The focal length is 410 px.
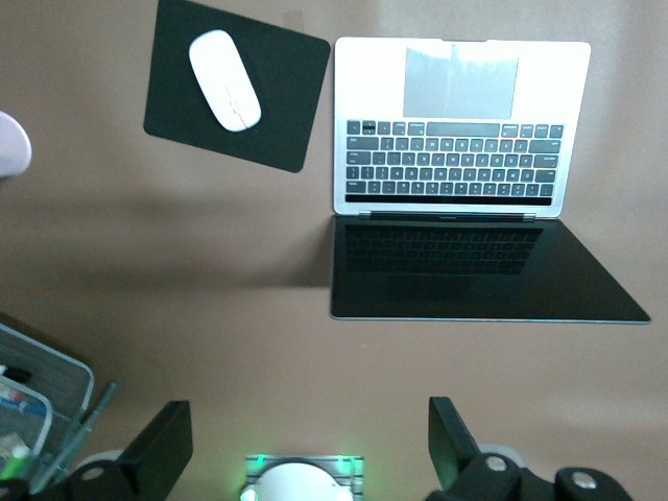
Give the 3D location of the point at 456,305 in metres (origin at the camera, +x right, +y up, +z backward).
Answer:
(0.114, -0.048, -0.386)

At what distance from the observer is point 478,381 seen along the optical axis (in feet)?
2.035

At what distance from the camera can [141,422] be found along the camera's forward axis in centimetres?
64.9

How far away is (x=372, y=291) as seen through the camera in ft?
1.326

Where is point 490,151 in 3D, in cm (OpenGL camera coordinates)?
(19.4, 13.1, -51.2)

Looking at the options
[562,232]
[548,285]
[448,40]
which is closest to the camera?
[548,285]

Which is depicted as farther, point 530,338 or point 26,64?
point 530,338

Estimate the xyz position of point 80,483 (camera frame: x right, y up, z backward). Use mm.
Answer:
(-63, -57, -99)

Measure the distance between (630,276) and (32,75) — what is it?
83.3 centimetres

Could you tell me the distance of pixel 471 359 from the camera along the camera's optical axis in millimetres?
609

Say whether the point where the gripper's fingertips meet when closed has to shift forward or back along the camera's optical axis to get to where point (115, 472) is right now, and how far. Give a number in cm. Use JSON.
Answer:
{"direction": "back", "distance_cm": 5.9}

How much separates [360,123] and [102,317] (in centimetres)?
46.3

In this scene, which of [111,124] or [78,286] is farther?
[78,286]

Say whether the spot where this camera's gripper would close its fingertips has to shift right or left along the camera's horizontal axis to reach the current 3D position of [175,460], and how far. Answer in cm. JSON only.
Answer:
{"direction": "left", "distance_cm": 4.4}

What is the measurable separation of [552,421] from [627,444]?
136 mm

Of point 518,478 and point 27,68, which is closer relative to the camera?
point 518,478

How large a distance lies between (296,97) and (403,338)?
1.199ft

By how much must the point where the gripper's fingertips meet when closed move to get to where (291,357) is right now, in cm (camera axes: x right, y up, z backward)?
(-5.8, -9.2, -44.6)

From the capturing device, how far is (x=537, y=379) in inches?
24.36

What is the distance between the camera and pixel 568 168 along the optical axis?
518mm

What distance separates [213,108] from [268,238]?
17.8cm

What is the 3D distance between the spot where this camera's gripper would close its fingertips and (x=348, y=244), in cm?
32.5

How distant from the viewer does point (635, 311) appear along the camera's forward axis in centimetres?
37.3

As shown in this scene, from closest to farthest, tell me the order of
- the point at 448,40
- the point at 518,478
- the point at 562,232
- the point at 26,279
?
the point at 518,478 < the point at 448,40 < the point at 562,232 < the point at 26,279

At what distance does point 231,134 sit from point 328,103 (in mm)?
129

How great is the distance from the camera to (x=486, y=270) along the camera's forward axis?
1.436 feet

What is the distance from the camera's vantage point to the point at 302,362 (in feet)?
2.011
